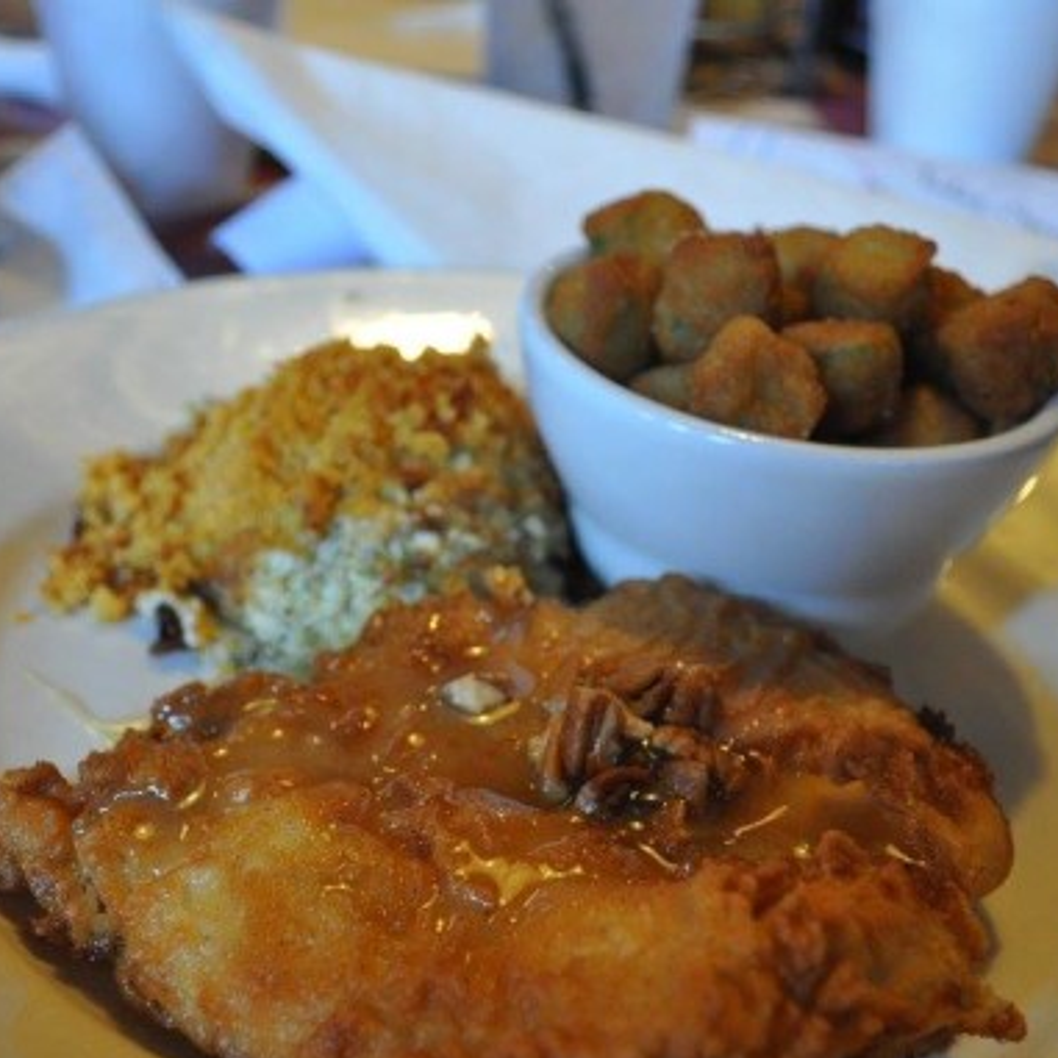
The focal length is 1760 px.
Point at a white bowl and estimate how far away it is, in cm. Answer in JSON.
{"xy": [765, 495], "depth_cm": 29.9}
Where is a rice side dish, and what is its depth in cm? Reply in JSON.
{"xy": [315, 509], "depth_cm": 34.4}
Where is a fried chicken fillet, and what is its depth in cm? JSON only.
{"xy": [526, 878], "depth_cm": 25.2}
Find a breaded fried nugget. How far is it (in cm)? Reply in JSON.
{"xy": [1014, 348], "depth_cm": 30.2}
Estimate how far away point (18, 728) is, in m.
0.308
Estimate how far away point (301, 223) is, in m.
0.486
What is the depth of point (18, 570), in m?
0.341
